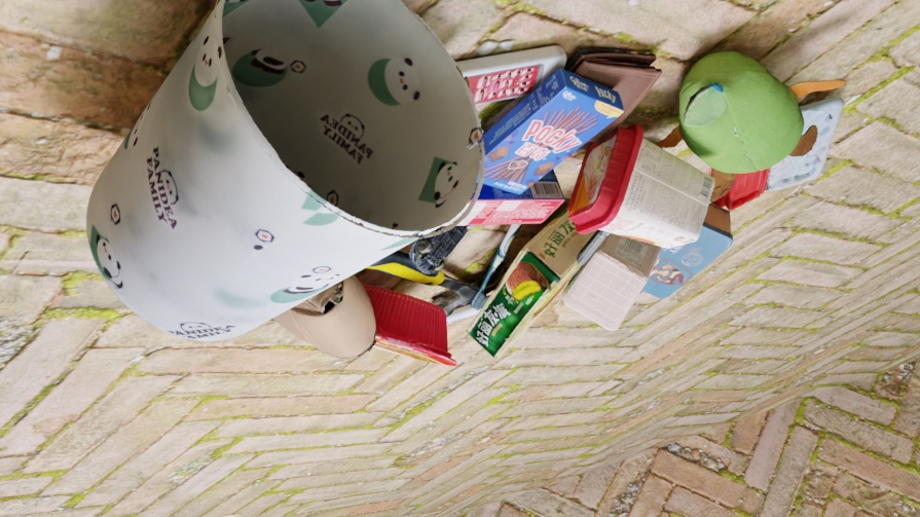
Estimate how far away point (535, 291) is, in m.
1.204
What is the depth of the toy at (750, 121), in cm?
103.5
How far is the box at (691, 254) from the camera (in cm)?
129.9
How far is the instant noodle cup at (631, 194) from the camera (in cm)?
102.8
